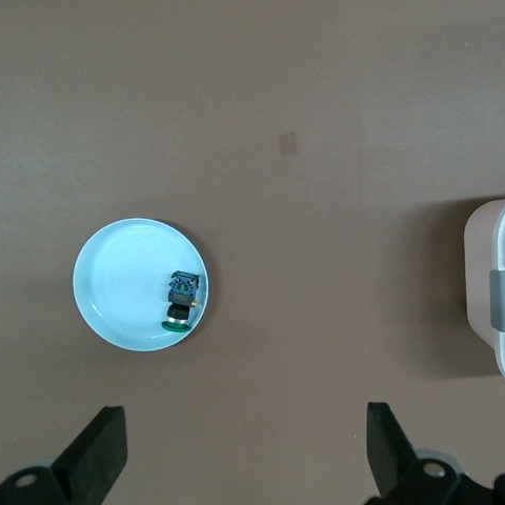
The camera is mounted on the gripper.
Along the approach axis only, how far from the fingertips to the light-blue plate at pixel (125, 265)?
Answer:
40.3 cm
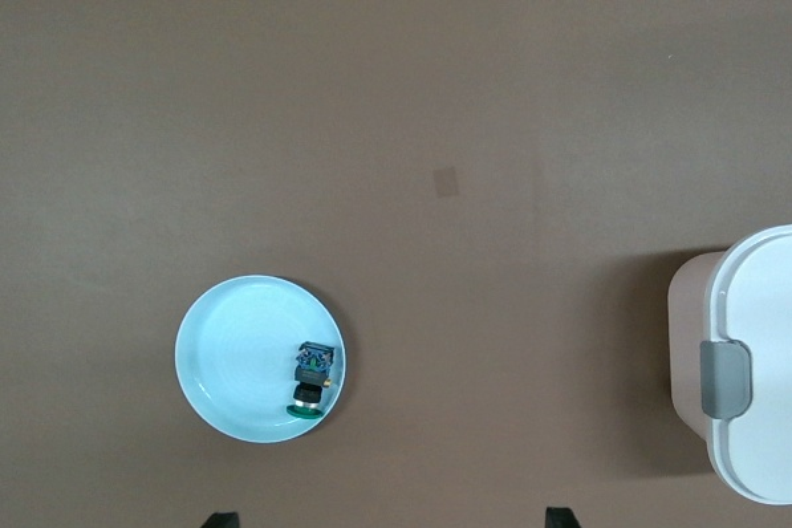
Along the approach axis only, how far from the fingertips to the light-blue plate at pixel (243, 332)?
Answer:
40.3 cm
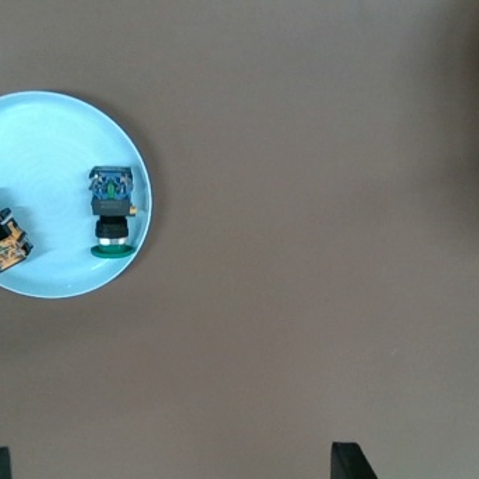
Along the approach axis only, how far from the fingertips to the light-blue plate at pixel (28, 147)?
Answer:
31.8 cm
